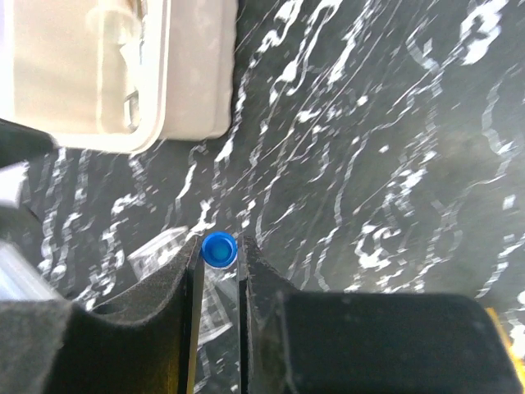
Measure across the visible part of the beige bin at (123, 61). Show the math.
Physical span ≈ 22.6 cm
Opposite edges: (14, 76), (231, 76)
Span in pixels = 231 - 14 = 217 px
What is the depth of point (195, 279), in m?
0.103
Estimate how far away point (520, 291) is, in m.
0.272
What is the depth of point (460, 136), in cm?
28.7
